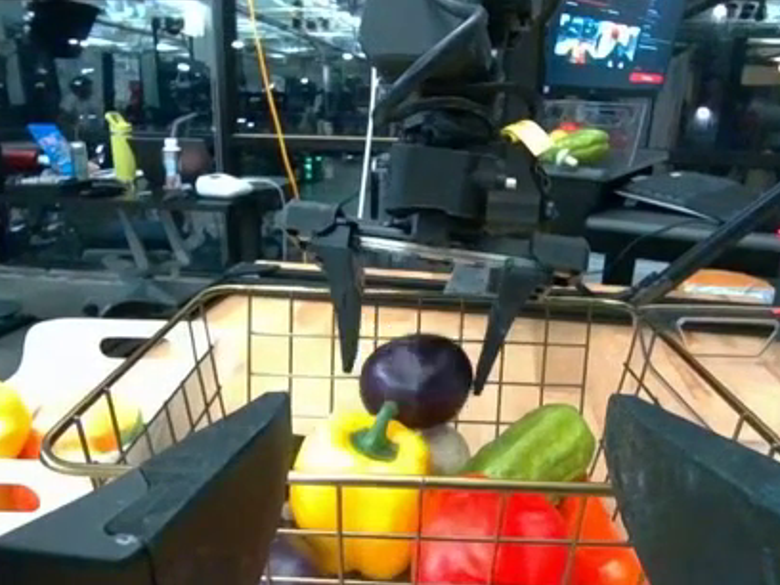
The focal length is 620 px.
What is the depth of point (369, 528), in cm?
29.0
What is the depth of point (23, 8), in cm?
332.2
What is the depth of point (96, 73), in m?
3.450
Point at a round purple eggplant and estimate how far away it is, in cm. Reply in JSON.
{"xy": [417, 377], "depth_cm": 34.9}
